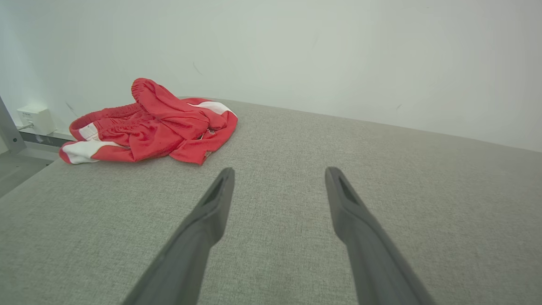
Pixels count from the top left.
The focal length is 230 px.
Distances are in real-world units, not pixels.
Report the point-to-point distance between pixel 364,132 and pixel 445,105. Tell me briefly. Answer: That's roughly 15.0 in.
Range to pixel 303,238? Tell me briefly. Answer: I'd estimate 8.1 in.
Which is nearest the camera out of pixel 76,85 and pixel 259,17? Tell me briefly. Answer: Looks like pixel 259,17.
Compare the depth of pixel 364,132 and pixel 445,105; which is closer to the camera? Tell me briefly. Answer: Going with pixel 364,132.
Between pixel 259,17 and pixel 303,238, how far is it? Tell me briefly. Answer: Approximately 21.7 in.
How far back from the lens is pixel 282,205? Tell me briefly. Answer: I'd say 9.2 in.
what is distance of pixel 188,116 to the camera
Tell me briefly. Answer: Estimated at 12.1 in.
